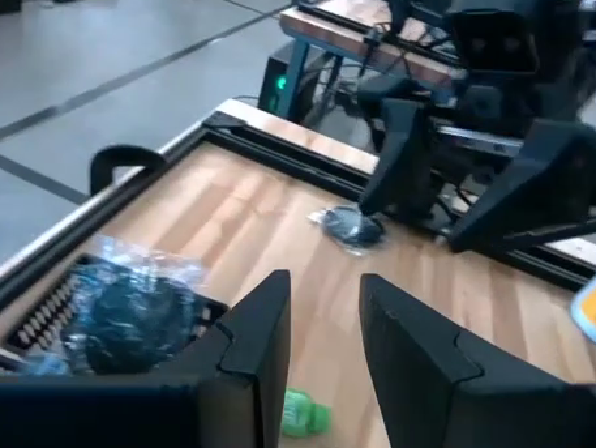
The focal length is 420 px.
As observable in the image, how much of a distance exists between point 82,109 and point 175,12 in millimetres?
2282

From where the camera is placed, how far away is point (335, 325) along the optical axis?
19.25 inches

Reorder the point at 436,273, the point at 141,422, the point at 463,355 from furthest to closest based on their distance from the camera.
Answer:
the point at 436,273 > the point at 463,355 > the point at 141,422

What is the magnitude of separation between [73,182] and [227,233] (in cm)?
163.4

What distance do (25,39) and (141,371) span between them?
340.2cm

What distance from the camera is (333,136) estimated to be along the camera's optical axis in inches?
104.64

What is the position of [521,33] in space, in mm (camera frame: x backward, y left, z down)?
(-212, -111, -95)

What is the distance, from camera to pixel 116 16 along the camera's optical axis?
369.8 centimetres

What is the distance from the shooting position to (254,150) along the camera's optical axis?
713 millimetres

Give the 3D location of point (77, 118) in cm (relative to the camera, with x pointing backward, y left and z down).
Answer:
(-231.4, 123.4, -59.0)

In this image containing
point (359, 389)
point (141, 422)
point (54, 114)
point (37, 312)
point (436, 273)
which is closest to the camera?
point (141, 422)

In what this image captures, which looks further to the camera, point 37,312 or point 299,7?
point 299,7

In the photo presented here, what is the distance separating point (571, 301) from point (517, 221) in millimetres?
526

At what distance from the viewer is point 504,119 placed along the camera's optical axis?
0.242m

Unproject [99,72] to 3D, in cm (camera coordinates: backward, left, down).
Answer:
(-280.3, 134.3, -102.3)

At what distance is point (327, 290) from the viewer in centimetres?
52.8

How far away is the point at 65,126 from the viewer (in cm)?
222.7

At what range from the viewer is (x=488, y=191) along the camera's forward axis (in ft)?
0.686

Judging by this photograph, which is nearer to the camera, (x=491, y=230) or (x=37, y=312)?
(x=491, y=230)

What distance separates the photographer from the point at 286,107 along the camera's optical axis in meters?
1.885

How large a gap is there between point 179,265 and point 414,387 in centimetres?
34.1

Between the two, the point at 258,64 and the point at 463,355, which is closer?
the point at 463,355

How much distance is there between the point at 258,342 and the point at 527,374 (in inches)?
1.56
